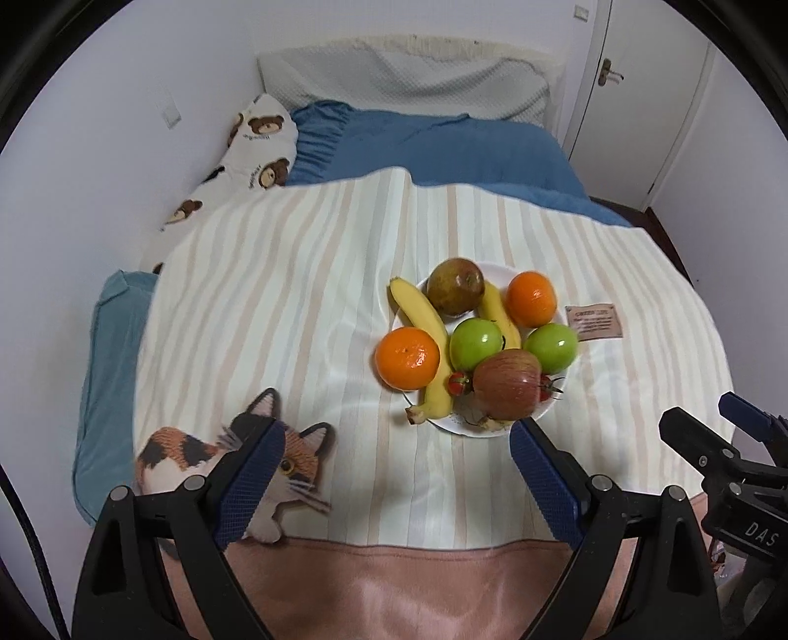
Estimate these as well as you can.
For the striped cloth at <272, 294> to end up at the white plate at <461, 423>, does it shift right or left? Return JSON. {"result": "right"}
Which horizontal direction in the frame leads the brown fruit at <455, 285> to the striped cloth at <272, 294>? Return JSON. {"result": "left"}
For moving the brown fruit at <455, 285> to the white plate at <461, 423>, state the direction in the image: up or down. Return JSON. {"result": "down"}
Tell me whether the orange at <406, 354> is left or right of the striped cloth at <272, 294> in the image. Return JSON. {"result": "right"}
Does the orange at <406, 354> have a width above 4in? Return JSON. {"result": false}
